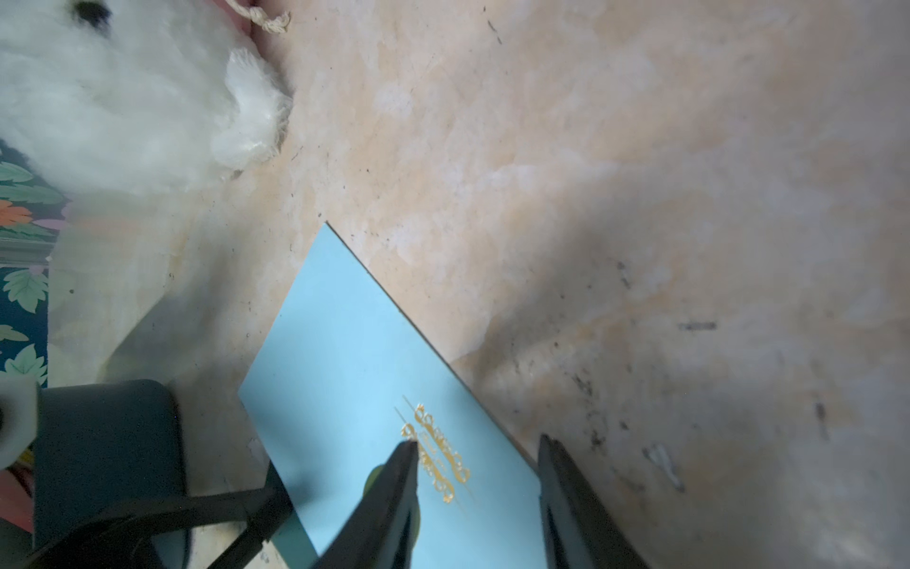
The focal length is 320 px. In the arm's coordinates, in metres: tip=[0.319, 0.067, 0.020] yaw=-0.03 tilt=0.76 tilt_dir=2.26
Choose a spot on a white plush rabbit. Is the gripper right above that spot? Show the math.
White plush rabbit: at (123, 98)
Spot straight below the gripper: (492, 442)
Error right in the image ≈ -0.158 m
Error up in the image ≈ 0.129 m
Image right, in the arm's axes = (cos(yaw), sin(yaw)) = (cos(-0.03), sin(-0.03)) = (1.000, -0.030)
Image up, in the arm's axes = (-sin(yaw), cos(yaw)) = (0.030, 1.000)
Move = error right × image right + error up × image up = -0.158 × (1.000, -0.030) + 0.129 × (0.030, 1.000) = (-0.154, 0.134) m
Goal = tip + move = (0.319, 0.067) + (-0.154, 0.134) = (0.165, 0.201) m
Distance to move = √((-0.154)² + 0.134²) = 0.204 m
Lined up (within 0.02 m)? 0.204 ≥ 0.02, so no
